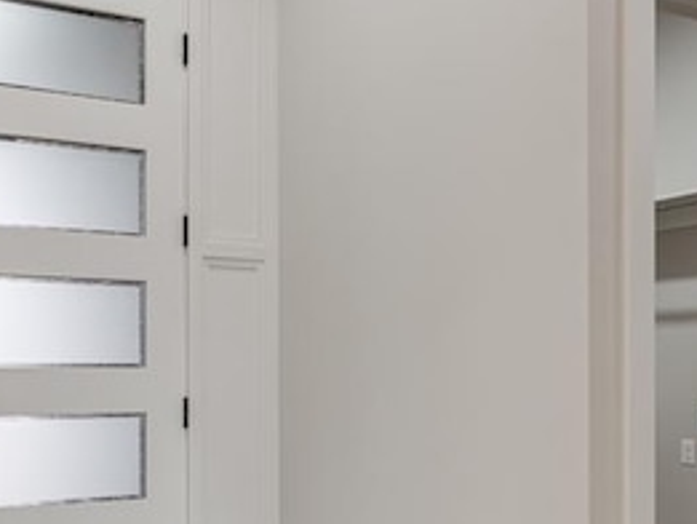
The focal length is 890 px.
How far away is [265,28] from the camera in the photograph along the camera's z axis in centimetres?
343

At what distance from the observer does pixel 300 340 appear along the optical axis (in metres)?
3.18

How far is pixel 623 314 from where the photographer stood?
2.13m

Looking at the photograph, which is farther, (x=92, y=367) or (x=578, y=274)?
(x=92, y=367)

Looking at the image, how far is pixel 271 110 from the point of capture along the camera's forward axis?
3404 mm

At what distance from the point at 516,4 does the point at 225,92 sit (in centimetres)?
129

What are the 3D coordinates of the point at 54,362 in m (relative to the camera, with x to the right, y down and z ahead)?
(-0.99, 0.34, 2.90)

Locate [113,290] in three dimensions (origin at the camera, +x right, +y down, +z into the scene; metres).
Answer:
(-0.82, 0.10, 3.06)

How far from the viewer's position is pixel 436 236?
2574mm

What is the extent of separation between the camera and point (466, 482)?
240 centimetres

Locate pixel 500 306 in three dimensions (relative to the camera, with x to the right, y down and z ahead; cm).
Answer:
(38, 12, 234)

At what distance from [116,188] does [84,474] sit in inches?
39.1

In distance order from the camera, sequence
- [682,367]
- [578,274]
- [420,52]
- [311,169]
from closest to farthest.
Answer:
[578,274]
[420,52]
[311,169]
[682,367]

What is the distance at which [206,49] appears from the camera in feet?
10.8

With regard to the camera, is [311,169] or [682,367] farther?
[682,367]

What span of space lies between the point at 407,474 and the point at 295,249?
3.25ft

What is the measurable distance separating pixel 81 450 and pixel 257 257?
0.94 metres

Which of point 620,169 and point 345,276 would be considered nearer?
point 620,169

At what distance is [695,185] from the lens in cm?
445

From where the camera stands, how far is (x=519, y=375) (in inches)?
88.8

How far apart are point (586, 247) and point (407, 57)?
0.93 m

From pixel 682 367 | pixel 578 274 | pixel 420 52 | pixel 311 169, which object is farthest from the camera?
pixel 682 367

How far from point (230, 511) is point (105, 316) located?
0.84m
